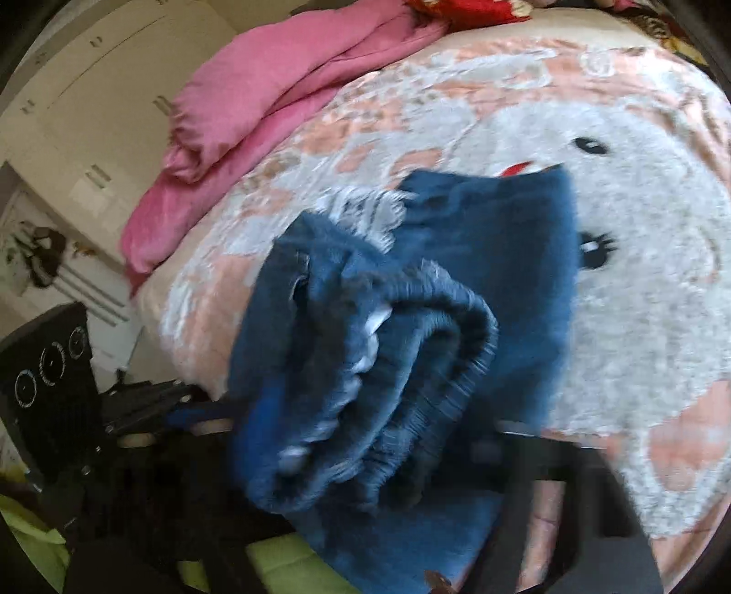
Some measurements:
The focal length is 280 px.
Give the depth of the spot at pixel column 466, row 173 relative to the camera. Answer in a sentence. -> Measured from the camera, the spot at pixel column 466, row 173 is 19.0 cm away.
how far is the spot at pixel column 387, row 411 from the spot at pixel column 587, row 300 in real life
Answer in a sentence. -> distance from the spot at pixel column 587, row 300 to the spot at pixel column 387, row 411 is roughly 11.1 cm
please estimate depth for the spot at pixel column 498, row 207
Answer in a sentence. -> Looking through the camera, the spot at pixel column 498, row 207 is about 12.9 cm away.
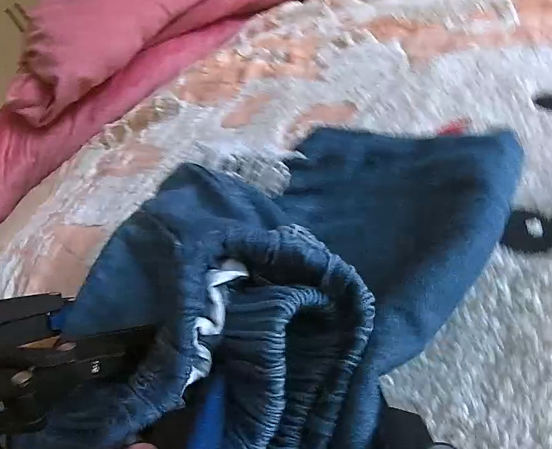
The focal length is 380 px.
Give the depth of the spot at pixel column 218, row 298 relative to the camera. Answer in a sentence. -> Measured from the camera, the spot at pixel column 218, row 298 is 11.3 cm away.
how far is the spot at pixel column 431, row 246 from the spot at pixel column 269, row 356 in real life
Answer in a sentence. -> distance from the spot at pixel column 269, row 356 to the spot at pixel column 431, row 246 is roughly 6.9 cm
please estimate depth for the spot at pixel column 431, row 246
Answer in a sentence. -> Looking through the camera, the spot at pixel column 431, row 246 is about 12.8 cm away.
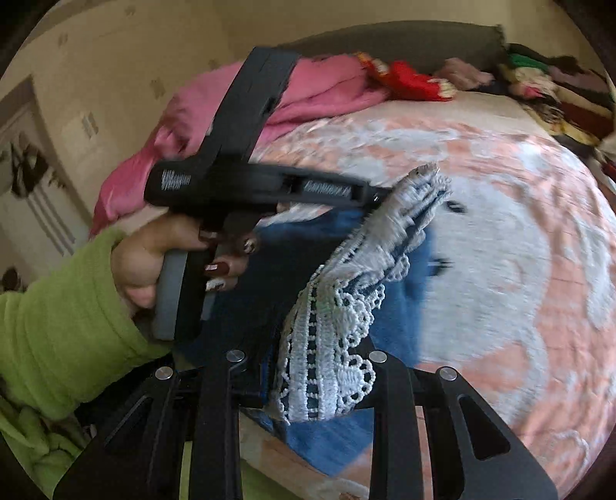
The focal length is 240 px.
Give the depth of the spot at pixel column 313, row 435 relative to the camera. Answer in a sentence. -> Measured from the camera, the spot at pixel column 313, row 435 is 13.2 cm away.
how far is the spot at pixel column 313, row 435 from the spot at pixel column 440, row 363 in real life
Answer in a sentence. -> distance from the spot at pixel column 440, row 363 to the spot at pixel column 313, row 435 is roughly 10.9 cm
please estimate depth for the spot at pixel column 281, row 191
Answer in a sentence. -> Looking through the camera, the spot at pixel column 281, row 191 is about 11.6 cm away.
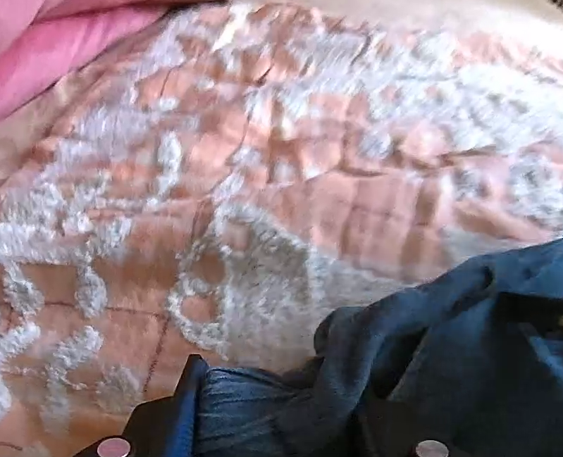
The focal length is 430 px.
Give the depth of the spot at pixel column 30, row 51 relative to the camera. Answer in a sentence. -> Measured from the camera, the spot at pixel column 30, row 51 is 31.8 cm away.
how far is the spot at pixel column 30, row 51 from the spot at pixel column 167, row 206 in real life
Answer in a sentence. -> distance from the spot at pixel column 167, row 206 to the spot at pixel column 30, row 51 is roughly 24.8 cm
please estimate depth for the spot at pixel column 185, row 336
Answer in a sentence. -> Looking through the camera, the spot at pixel column 185, row 336 is about 18.1 cm away.
